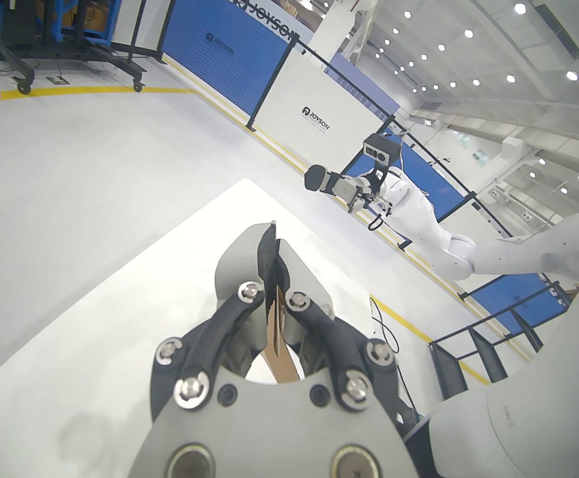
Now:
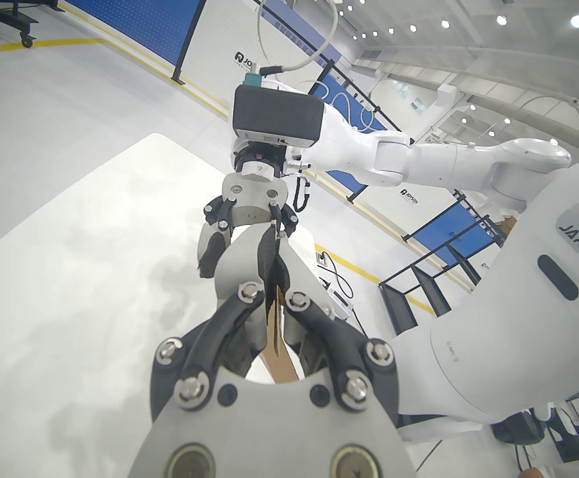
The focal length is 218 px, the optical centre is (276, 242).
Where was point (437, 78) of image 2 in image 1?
[502, 131]
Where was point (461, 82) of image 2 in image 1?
[528, 136]
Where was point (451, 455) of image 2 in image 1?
out of view
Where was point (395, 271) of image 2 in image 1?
[448, 331]
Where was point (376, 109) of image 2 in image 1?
[435, 160]
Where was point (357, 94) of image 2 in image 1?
[414, 144]
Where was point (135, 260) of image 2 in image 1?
hidden
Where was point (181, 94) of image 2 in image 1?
[252, 139]
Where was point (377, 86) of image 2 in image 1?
[436, 136]
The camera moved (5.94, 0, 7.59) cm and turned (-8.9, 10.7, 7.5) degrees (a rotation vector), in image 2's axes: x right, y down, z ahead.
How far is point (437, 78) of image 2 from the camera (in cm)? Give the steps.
Same point in image 1: (502, 131)
Lens distortion: too large to triangulate
Depth by eye ≈ 427.2 cm
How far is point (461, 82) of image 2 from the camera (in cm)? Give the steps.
Same point in image 1: (528, 136)
Lens distortion: too large to triangulate
Depth by eye ≈ 396.7 cm
